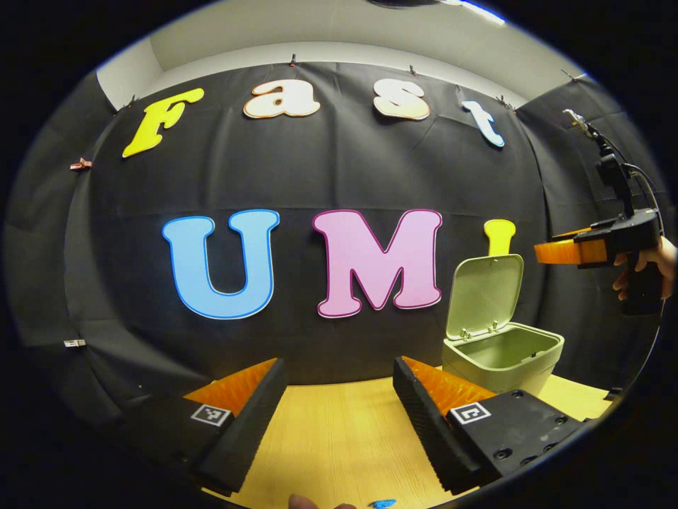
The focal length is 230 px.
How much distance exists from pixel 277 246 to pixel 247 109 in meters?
0.53

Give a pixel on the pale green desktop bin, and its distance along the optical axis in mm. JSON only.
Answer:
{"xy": [503, 359], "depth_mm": 400}

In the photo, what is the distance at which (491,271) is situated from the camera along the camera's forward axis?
0.40m

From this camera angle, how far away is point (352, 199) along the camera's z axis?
570 millimetres

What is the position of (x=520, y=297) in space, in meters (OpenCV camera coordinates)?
(0.728, 0.188, 0.672)

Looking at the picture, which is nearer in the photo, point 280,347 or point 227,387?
point 227,387

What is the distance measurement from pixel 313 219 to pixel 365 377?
0.56m

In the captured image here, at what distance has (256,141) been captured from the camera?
0.54 meters

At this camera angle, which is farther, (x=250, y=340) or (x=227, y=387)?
(x=250, y=340)

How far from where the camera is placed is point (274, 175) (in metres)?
0.55

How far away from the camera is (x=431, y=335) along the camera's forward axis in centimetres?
60.7

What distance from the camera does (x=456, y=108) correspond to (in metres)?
0.63

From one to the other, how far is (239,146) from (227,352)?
2.264ft

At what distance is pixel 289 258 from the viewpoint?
0.56 metres

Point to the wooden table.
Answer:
[341,445]

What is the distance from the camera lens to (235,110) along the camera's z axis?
0.53 meters

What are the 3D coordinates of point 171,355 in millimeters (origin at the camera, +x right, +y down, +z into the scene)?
(-571, 388, 539)

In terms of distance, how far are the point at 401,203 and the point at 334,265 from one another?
26.5cm

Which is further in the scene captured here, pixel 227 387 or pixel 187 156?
pixel 187 156
